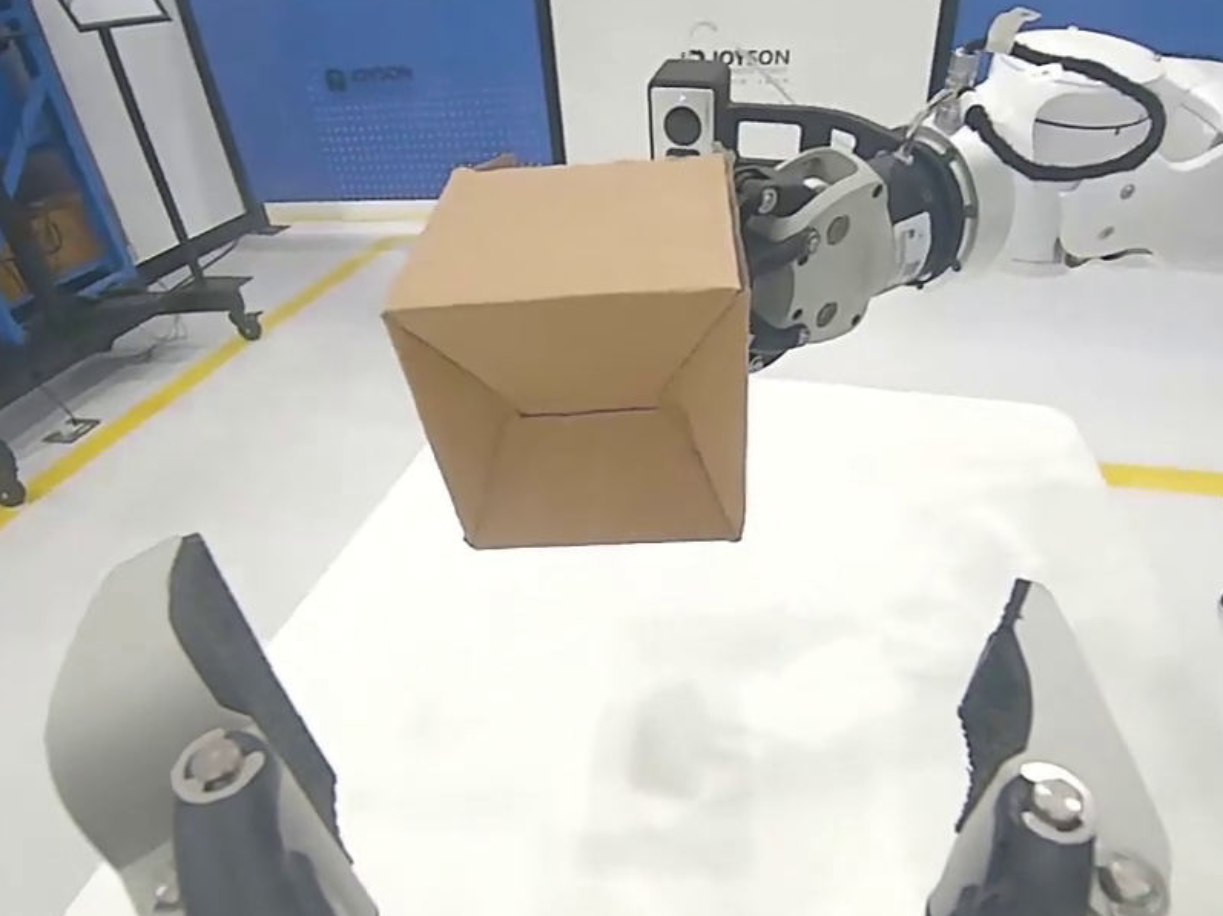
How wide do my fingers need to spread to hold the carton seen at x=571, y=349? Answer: about 0.08 m
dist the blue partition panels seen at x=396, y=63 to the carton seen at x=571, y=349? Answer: about 3.39 m
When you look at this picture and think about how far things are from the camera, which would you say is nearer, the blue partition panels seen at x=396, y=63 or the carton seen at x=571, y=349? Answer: the carton
